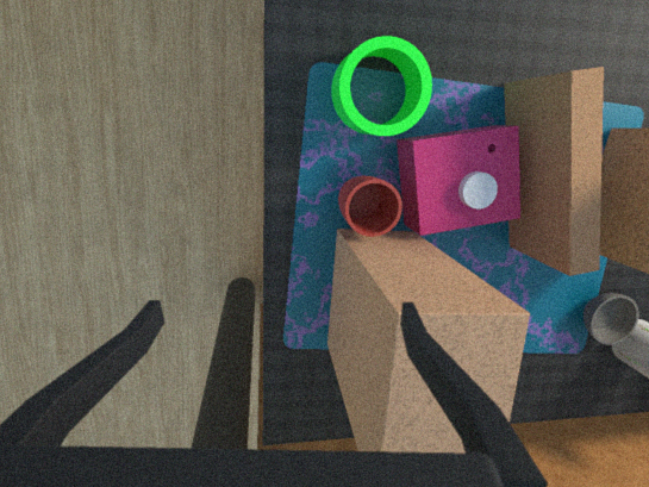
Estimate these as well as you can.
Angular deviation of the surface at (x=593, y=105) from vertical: 90°
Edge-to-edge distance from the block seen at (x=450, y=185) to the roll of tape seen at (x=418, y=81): 0.5 inches
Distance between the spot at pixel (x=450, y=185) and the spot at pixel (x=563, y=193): 4.3 inches
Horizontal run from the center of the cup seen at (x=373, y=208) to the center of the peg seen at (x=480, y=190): 4.7 inches
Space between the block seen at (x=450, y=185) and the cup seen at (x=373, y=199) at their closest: 0.8 inches
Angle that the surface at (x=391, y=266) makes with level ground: 90°
